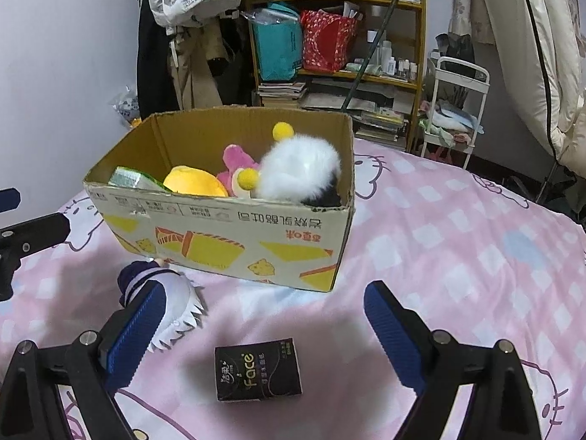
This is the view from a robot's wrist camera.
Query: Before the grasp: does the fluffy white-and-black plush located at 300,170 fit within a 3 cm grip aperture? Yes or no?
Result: No
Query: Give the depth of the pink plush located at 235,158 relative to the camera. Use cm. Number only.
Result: 29.0
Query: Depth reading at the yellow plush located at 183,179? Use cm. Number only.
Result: 27.6
